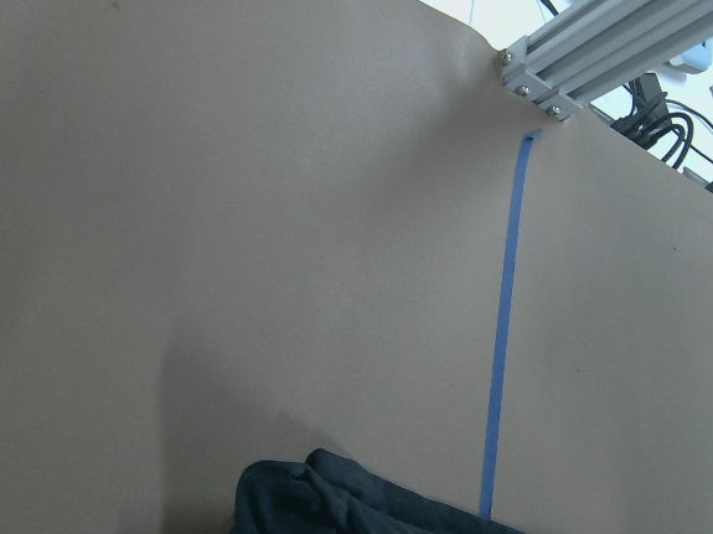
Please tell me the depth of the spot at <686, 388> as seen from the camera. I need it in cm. About 46.5 cm.
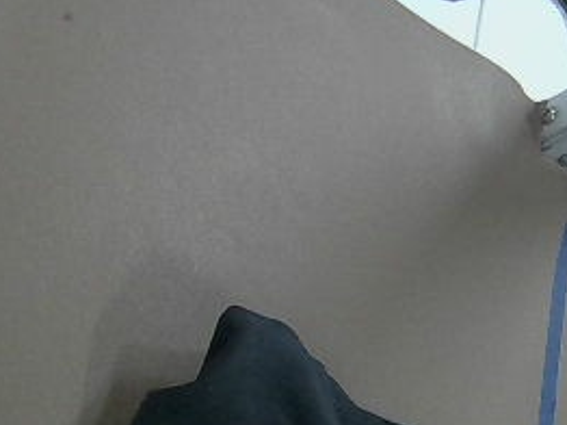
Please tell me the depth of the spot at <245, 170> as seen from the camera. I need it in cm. About 41.5 cm.
